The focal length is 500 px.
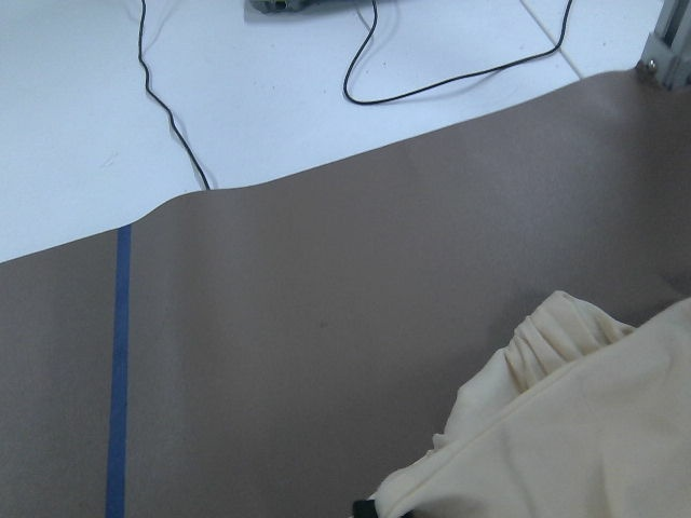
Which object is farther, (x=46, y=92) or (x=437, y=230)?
(x=46, y=92)

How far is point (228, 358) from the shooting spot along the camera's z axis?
0.281 meters

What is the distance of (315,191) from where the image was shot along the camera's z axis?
1.095 ft

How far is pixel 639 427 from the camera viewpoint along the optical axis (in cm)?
20.5

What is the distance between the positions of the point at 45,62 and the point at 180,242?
0.532 meters

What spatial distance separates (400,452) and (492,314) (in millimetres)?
87

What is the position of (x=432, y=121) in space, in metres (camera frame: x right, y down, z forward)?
(0.086, -0.139, 0.498)

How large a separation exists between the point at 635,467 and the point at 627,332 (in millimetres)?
59

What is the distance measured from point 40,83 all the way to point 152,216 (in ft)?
1.503

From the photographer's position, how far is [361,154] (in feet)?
1.128

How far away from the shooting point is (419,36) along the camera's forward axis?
56.8 centimetres

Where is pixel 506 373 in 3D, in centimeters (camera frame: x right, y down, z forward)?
(7.4, 5.2, 23.1)

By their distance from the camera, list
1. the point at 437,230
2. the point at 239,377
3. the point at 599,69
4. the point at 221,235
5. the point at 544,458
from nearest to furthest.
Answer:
1. the point at 544,458
2. the point at 239,377
3. the point at 437,230
4. the point at 221,235
5. the point at 599,69

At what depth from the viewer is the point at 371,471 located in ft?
0.779

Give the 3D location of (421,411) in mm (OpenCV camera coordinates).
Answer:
(37, 74, 248)

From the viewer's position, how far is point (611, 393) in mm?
210

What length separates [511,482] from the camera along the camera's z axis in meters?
0.197

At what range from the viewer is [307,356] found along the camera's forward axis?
0.274 metres

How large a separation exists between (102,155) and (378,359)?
1.456 ft

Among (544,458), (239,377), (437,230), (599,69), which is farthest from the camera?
(599,69)

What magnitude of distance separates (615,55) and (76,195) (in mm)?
573

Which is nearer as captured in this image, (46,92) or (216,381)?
(216,381)

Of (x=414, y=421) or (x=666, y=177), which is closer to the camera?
(x=414, y=421)
